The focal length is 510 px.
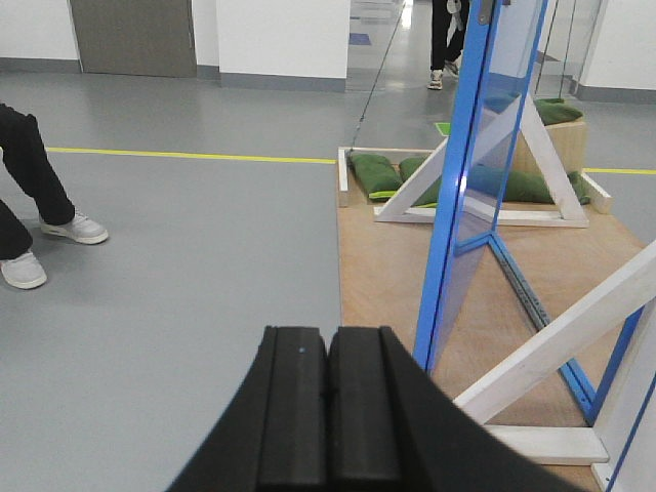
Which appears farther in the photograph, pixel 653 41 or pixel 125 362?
pixel 653 41

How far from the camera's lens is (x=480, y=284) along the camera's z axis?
174.6cm

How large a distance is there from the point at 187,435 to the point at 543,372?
805mm

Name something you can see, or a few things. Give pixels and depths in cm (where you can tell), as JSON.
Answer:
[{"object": "wooden platform", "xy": [379, 267], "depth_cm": 182.4}, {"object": "blue door", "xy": [490, 154]}]

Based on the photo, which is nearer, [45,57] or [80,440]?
[80,440]

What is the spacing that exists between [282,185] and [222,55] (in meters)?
1.944

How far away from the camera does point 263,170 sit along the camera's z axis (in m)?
2.592

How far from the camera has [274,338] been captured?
11.2 cm

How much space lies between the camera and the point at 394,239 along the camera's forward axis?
1.999 m

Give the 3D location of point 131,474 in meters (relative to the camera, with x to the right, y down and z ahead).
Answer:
(-0.421, 0.523, 1.101)

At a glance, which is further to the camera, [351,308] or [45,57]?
[45,57]

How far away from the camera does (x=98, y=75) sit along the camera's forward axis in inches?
166.74

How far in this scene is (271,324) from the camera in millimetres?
1532

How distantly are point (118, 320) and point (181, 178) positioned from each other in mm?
1063

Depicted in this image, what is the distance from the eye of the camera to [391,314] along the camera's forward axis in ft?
5.230

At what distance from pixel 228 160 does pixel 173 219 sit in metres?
0.684

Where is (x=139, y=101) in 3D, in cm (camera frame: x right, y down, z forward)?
(-132.2, -91.1, 359.7)

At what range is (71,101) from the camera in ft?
11.626
